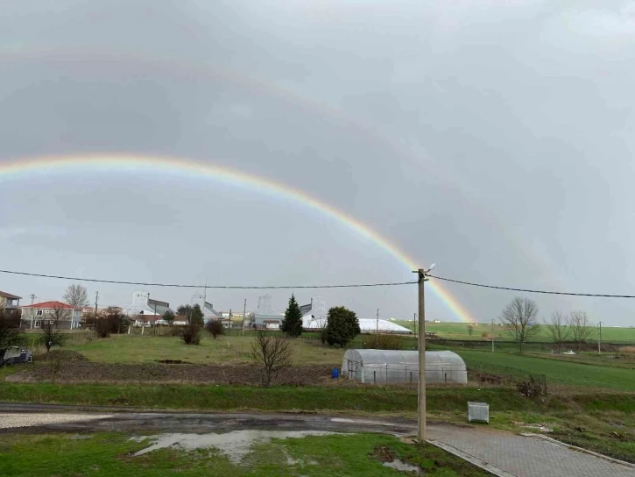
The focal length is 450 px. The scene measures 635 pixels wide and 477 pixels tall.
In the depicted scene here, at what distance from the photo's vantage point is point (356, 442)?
61.9ft

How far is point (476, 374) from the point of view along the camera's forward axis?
43156 millimetres

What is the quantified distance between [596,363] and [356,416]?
187 feet

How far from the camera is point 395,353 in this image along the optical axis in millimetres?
38714

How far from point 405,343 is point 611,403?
136 feet

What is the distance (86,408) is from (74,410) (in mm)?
1228

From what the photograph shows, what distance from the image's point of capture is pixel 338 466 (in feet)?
49.6

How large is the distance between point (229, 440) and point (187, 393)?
13.6 metres

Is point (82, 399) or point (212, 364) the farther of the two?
point (212, 364)

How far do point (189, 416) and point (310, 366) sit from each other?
22.0 m

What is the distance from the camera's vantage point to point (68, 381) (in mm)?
32969

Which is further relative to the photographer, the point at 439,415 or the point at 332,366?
the point at 332,366

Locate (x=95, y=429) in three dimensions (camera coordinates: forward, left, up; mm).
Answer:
(21260, 10403, -8968)

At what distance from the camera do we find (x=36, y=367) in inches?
1540

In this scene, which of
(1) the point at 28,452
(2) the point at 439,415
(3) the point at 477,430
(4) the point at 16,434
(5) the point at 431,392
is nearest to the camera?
(1) the point at 28,452

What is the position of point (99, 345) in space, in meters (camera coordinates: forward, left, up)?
(62.30, 29.99, -14.83)

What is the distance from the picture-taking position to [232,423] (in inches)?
937

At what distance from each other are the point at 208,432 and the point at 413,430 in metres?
10.4

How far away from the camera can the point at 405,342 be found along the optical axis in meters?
79.2

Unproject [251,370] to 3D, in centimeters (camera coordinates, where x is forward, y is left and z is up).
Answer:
(4135, 600, -1208)

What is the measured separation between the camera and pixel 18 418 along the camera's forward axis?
23.4 m

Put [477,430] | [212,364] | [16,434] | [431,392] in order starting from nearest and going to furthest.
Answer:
[16,434] < [477,430] < [431,392] < [212,364]

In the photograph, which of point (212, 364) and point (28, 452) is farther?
point (212, 364)
